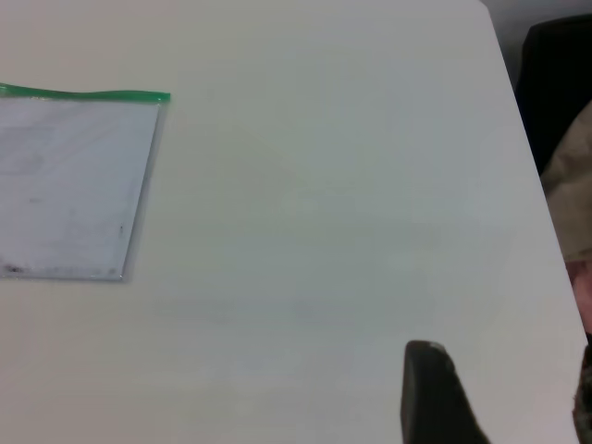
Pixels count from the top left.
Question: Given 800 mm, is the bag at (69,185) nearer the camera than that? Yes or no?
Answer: Yes

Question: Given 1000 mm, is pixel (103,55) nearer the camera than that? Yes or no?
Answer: Yes

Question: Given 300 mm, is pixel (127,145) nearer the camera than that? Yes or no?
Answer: No

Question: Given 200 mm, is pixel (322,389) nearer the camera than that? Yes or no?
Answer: No

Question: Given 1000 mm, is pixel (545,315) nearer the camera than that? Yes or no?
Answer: Yes

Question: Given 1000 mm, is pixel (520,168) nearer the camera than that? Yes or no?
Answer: Yes

